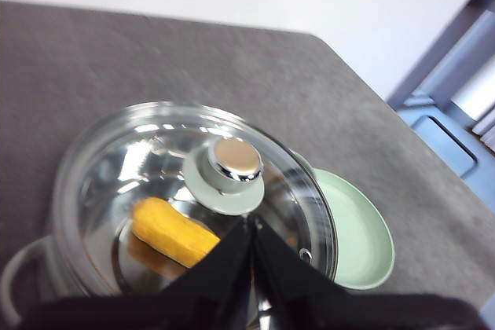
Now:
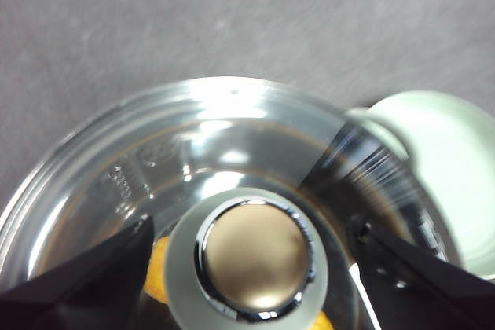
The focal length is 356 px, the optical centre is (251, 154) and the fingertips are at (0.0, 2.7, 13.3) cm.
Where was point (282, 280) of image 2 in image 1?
[247, 165]
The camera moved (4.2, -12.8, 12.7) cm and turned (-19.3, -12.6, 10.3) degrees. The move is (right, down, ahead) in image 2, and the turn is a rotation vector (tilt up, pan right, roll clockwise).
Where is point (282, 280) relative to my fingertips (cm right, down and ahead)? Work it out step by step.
Same point in image 1: (247, 165)
Lens distortion: small
Corrected for the turn = (247, 165) rotated by (19.3, 12.6, -10.3) degrees = (319, 34)
Parallax in y = 34 − 280 = -246 px
Pixels from centre = 34 − 154 = -120 px
Depth = (focal length × move down − pixels from centre × move ahead) ÷ parallax = (356 × (-12.8) − (-120) × 12.7) ÷ (-246) = (-4556.8 − (-1524)) ÷ (-246) = -3032.8 ÷ (-246) = 12.3 cm
Right of the camera = (x − centre x) × depth ÷ focal length = (282 − 251) × 12.3 ÷ 356 = 1.1 cm
Down from the camera = (y − centre y) × depth ÷ focal length = (280 − 154) × 12.3 ÷ 356 = 4.4 cm
Offset = (right, down, depth) − fingertips = (1.1, 4.4, 12.3) − (0.0, 2.7, 13.3) = (1.1, 1.7, -1.0) cm
Would closing now pinch that exact spot? maybe
